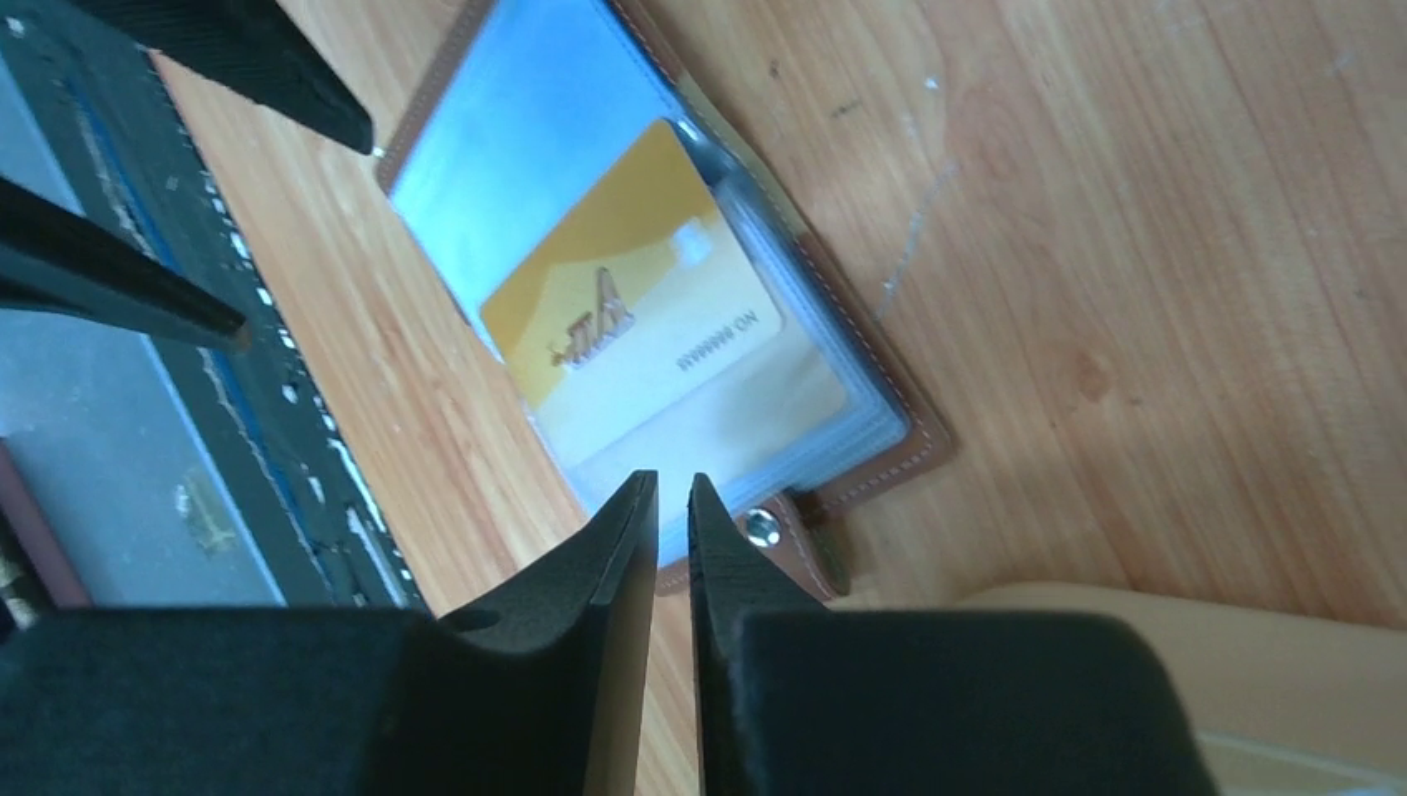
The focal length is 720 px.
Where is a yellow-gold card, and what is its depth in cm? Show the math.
Location: (632, 307)
Edges: (565, 218), (682, 397)
Size in pixels = √((682 − 565)² + (397 − 218)²) = 214 px
Real size ≈ 5.3 cm
Distance = focal length × real size ÷ size in pixels = 720 × 5.3 ÷ 214 = 17.8 cm
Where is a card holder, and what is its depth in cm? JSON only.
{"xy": [555, 78], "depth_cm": 16.2}
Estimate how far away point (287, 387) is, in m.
0.304
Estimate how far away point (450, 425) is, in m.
0.248
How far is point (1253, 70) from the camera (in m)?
0.110
